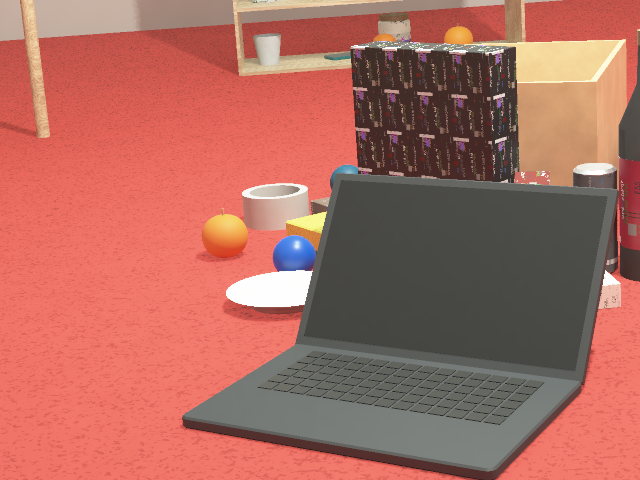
line length the plate at <273, 292> to the ball at <294, 254>:
0.06 meters
estimated 3D distance, pixel <103, 11> to pixel <315, 228>:
3.15 meters
sensor-to-plate at <273, 292> distance:
1.72 meters
far object pixel <138, 414> vs the ball at <294, 254>:
the ball at <294, 254>
